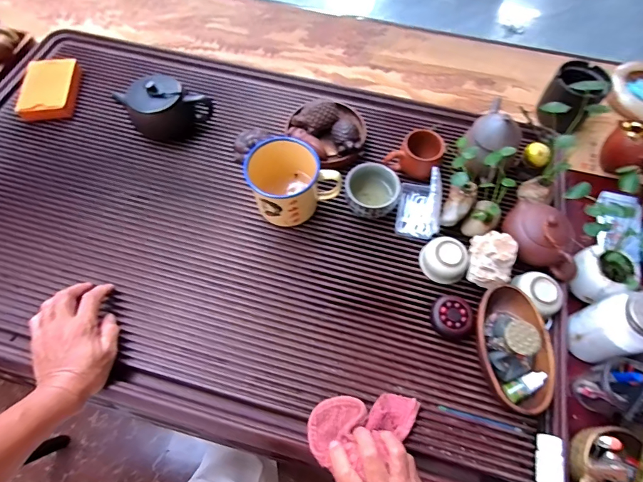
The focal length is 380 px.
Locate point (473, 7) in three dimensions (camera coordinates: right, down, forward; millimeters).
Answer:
(834, -1274, 2031)

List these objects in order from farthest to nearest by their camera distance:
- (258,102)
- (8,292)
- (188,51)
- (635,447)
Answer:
(188,51) > (258,102) > (8,292) > (635,447)

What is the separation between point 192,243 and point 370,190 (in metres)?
0.269

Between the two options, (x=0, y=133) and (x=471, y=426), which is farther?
(x=0, y=133)

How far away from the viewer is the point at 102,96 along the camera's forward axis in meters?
0.681

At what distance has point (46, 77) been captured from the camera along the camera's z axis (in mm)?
653

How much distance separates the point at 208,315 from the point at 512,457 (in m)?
0.410

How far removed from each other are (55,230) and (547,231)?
2.265 ft

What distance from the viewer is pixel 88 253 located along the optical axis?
54.4 centimetres

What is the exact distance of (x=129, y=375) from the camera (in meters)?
0.473

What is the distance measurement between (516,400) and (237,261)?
0.392m

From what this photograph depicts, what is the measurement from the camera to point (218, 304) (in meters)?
0.518

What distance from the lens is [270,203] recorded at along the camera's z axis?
502 mm

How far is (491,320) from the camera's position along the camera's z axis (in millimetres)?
471

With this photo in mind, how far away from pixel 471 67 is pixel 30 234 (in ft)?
2.777

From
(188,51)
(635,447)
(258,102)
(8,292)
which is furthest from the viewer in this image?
(188,51)

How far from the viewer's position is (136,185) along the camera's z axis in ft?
1.999

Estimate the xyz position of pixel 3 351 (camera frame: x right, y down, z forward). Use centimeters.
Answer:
(-39.5, 13.8, 48.5)

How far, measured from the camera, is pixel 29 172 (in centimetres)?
61.2

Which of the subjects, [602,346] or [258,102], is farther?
[258,102]

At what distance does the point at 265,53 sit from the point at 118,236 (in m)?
0.479

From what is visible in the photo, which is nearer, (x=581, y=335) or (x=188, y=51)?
(x=581, y=335)

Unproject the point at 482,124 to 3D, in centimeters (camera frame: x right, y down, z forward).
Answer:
(23.1, -16.6, 53.2)
